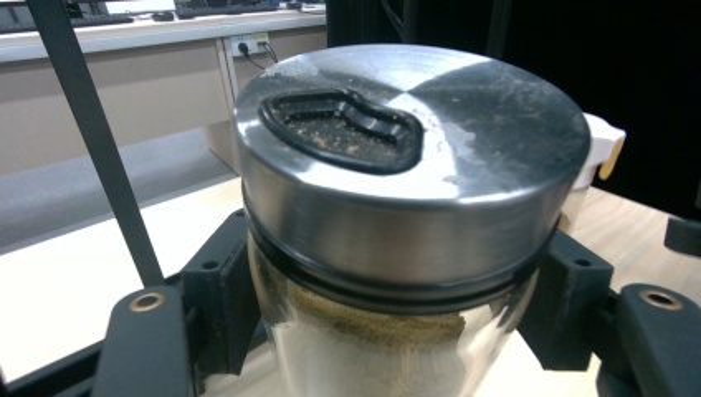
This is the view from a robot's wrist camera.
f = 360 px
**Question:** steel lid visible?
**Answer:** Yep

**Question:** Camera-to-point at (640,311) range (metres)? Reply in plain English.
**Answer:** Its depth is about 0.061 meters.

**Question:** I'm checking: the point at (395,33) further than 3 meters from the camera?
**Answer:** Nope

